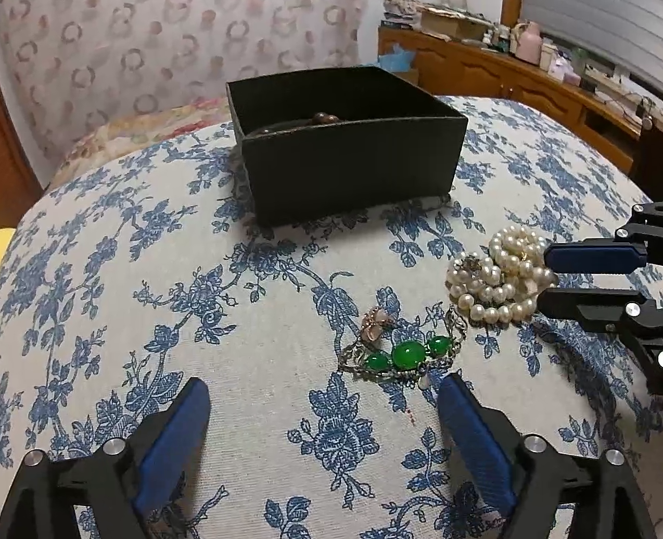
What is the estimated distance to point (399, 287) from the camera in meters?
0.151

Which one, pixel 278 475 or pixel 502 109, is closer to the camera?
pixel 278 475

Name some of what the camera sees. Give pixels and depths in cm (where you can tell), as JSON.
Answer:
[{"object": "green-stone bracelet", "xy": [403, 352]}, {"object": "black open box", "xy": [345, 147], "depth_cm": 15.3}, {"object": "wooden shelf", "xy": [534, 74], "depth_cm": 99.1}, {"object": "patterned headboard", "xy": [169, 33]}]

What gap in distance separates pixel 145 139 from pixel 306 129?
3.779 ft

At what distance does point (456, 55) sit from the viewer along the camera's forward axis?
1.335 m

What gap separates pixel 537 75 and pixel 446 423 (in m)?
1.525

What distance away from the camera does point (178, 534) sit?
76 millimetres

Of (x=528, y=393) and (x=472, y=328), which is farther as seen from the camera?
(x=472, y=328)

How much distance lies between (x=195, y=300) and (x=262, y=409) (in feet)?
0.213

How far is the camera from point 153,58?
4.479ft

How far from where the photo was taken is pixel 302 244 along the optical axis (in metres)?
0.169

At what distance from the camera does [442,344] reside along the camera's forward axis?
5.00 inches

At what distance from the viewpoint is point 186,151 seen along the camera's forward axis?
0.827 feet

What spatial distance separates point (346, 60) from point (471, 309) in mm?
2250

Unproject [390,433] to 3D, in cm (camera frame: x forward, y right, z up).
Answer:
(10.5, 2.2, -6.0)

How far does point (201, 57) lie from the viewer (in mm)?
1505

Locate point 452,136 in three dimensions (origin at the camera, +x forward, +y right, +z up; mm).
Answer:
(166, 70, 78)

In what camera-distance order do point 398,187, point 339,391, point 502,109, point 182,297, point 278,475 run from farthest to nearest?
point 502,109, point 398,187, point 182,297, point 339,391, point 278,475
